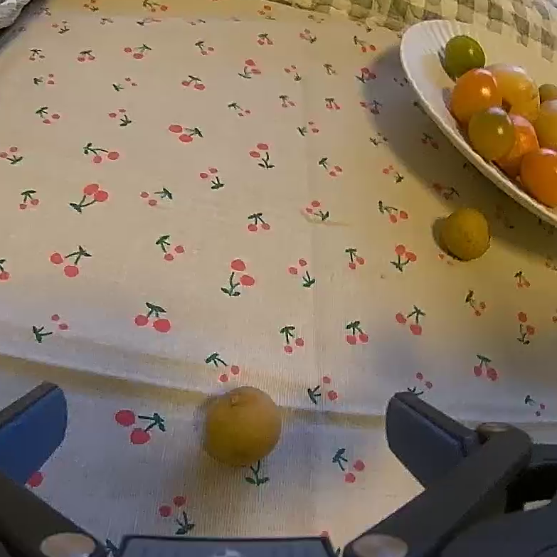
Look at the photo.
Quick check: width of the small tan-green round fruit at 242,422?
26 millimeters.
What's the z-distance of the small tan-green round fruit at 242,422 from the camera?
169 millimeters.
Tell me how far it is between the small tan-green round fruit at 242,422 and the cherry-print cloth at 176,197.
117 millimeters.
